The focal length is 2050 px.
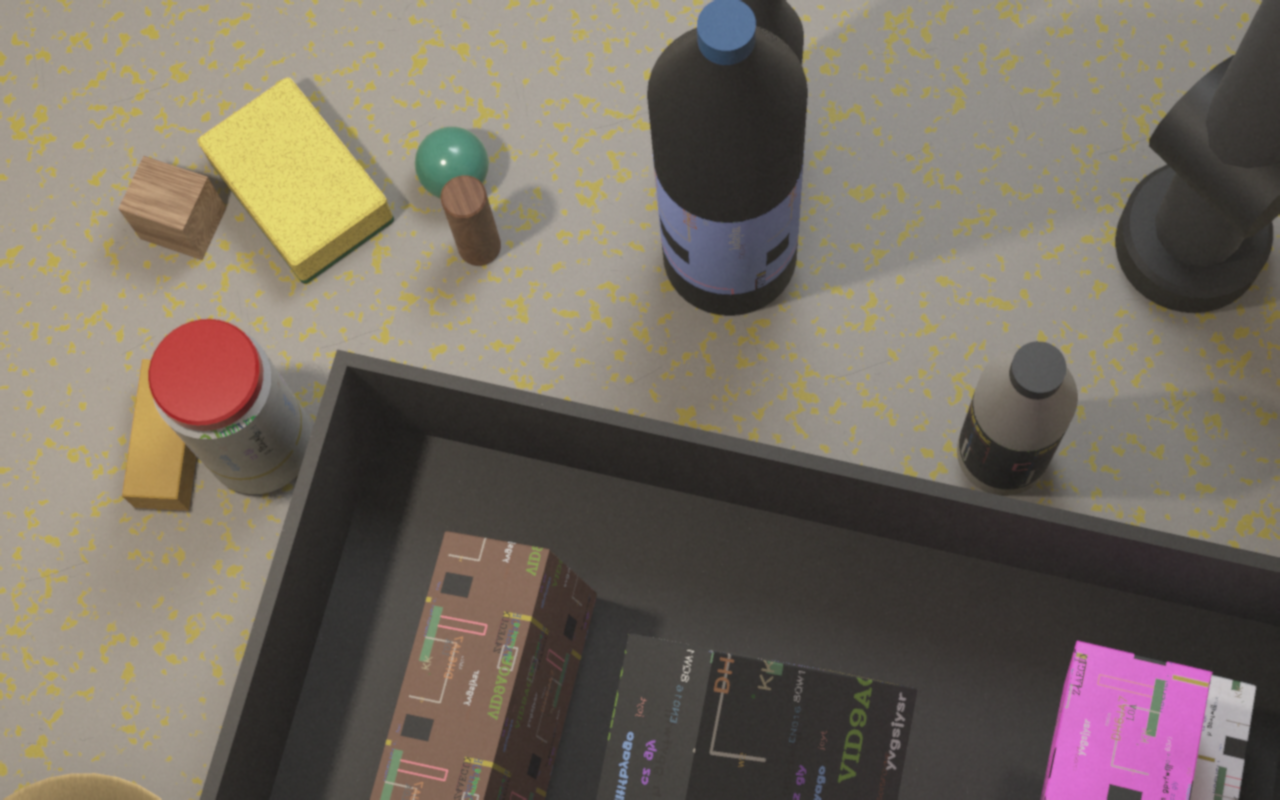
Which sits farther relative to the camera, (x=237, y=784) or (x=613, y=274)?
(x=613, y=274)

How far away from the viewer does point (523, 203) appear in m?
1.357

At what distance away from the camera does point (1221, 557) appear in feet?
3.741

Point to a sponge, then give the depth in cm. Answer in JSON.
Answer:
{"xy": [296, 180], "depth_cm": 133.0}

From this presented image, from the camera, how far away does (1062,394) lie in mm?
1155

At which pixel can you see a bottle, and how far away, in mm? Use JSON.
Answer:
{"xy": [728, 160], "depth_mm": 1101}

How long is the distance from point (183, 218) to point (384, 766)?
38.8 cm

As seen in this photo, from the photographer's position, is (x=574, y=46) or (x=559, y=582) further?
(x=574, y=46)

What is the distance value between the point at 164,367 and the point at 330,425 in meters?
0.100

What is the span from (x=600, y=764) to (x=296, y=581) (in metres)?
0.215

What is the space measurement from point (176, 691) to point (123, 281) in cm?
27.8

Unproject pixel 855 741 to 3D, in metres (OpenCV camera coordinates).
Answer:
(0.111, 0.176, 1.056)

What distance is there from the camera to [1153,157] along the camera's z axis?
4.414ft

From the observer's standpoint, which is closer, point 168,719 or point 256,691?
point 256,691

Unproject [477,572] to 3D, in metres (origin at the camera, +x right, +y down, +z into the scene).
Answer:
(-0.093, 0.099, 1.177)

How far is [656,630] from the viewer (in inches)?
49.67

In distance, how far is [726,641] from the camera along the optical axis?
4.125 ft

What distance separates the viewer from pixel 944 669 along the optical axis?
1.246 meters

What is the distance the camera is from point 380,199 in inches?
52.07
